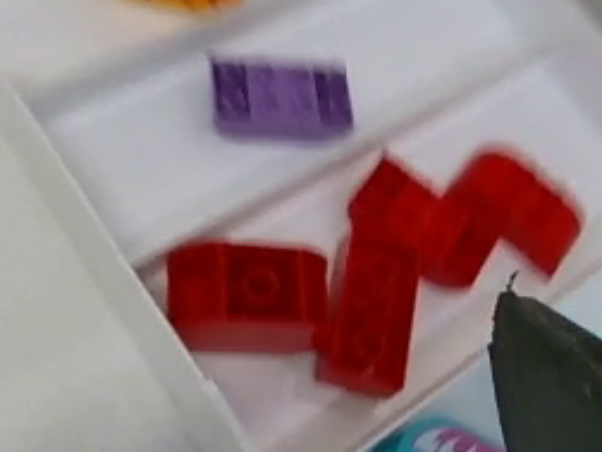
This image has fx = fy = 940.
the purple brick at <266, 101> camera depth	40.9 cm.
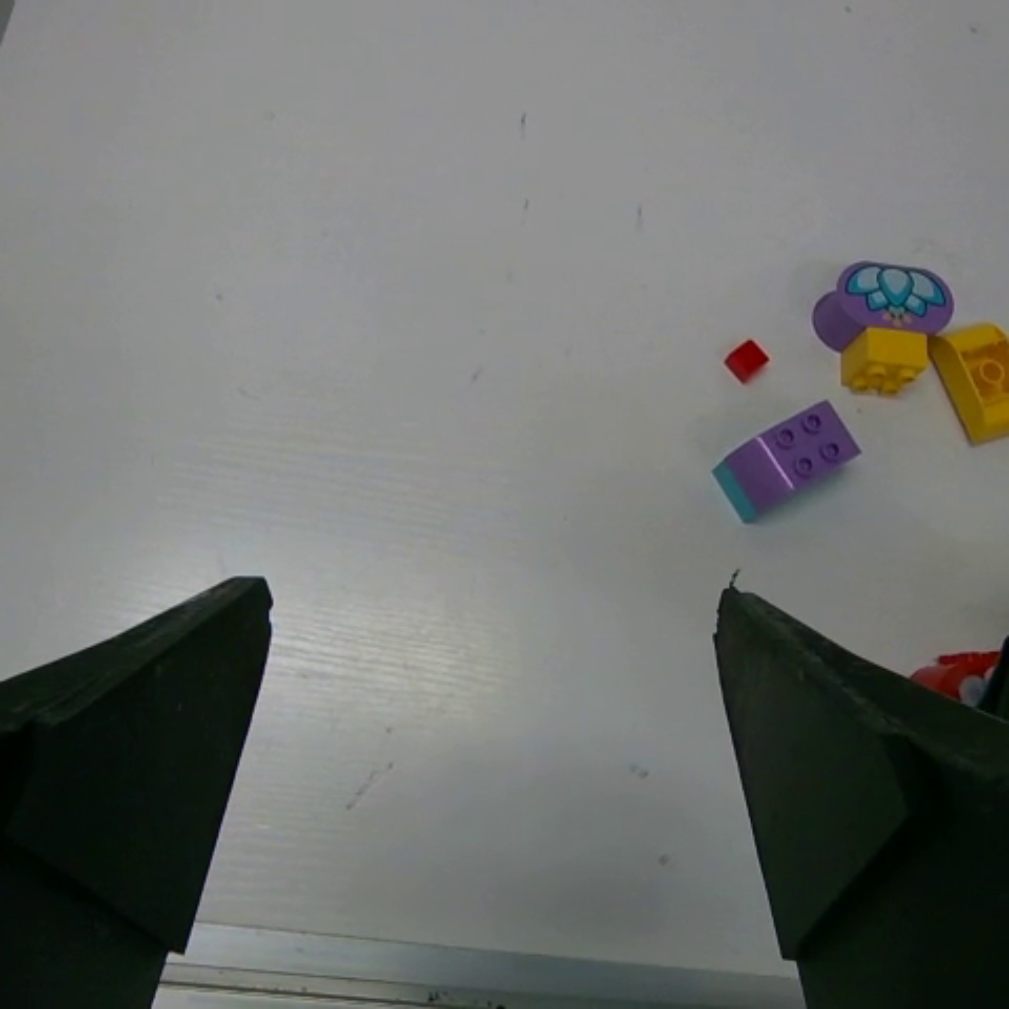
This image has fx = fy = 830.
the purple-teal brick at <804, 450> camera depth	39.0 cm.
